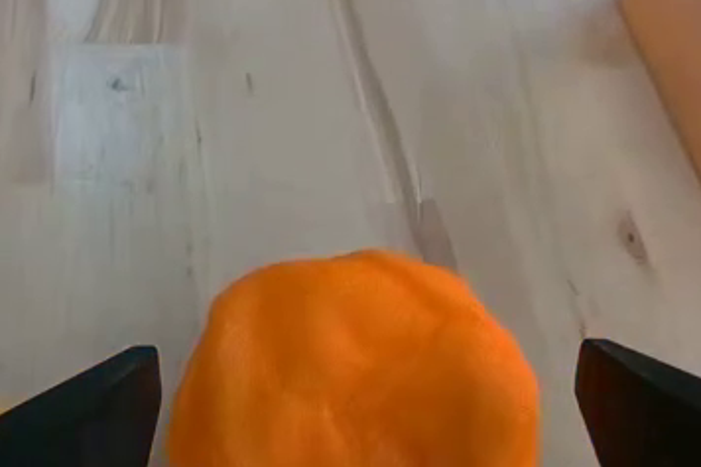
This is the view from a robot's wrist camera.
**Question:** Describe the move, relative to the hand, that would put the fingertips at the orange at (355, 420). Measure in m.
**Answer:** Left: 0.005m, down: 0.009m, forward: 0.000m

